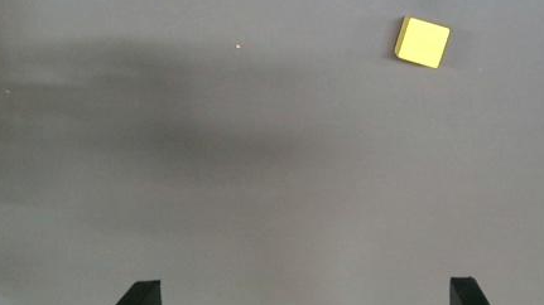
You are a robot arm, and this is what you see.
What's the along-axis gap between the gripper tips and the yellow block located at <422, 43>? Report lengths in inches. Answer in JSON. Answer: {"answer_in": 17}
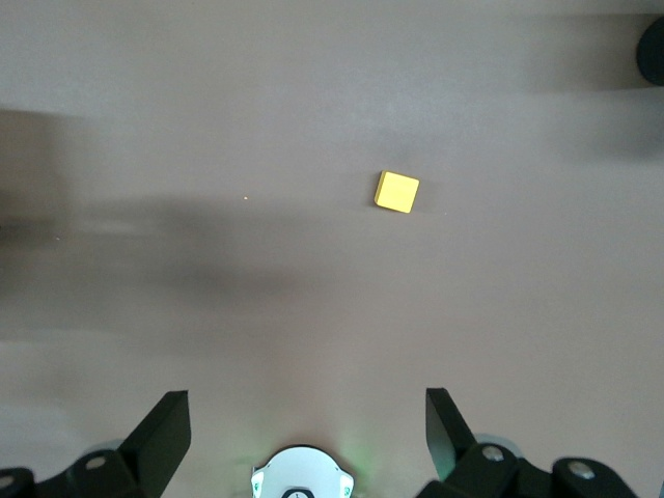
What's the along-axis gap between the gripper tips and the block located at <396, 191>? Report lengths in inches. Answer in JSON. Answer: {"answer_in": 17}
